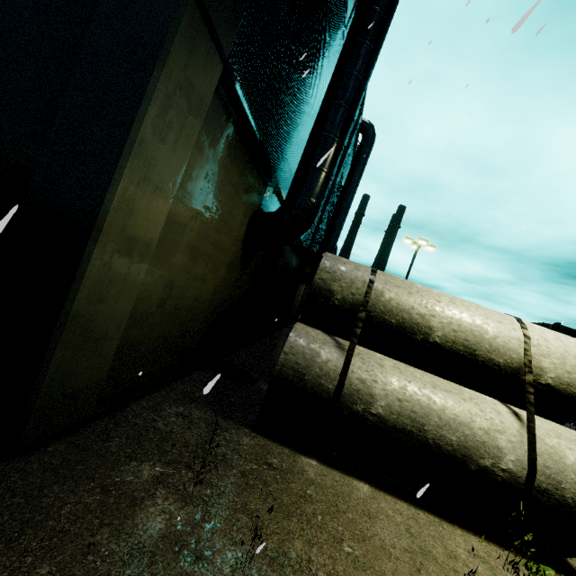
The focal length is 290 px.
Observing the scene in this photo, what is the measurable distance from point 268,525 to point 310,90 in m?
9.64

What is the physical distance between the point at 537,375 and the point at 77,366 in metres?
7.41

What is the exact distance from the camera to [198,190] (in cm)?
469

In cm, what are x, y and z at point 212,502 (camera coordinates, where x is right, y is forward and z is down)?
(-85, 324, 241)

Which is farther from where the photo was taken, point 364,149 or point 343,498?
point 364,149

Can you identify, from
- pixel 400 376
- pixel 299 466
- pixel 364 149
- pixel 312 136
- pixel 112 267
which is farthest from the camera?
pixel 364 149

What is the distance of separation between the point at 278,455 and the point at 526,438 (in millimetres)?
4057

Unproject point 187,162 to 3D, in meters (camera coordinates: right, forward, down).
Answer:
(-1.46, 4.18, -1.82)

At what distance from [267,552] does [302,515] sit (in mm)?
780

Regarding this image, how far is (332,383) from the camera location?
4973 mm

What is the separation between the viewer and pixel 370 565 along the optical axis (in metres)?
3.19

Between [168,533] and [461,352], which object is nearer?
[168,533]

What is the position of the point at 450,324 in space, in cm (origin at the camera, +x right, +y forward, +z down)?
(322, 570, 72)

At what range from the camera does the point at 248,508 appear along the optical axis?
11.0 ft

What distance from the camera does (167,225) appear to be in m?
4.26

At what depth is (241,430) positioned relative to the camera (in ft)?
16.2

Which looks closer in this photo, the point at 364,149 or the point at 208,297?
the point at 208,297

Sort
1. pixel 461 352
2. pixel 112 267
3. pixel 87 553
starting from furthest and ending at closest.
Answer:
pixel 461 352
pixel 112 267
pixel 87 553

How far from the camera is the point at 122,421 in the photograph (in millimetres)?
4027

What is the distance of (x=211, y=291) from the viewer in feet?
21.6

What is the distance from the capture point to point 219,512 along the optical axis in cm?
314

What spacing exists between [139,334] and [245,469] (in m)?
2.57

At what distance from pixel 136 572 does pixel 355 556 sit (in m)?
2.30
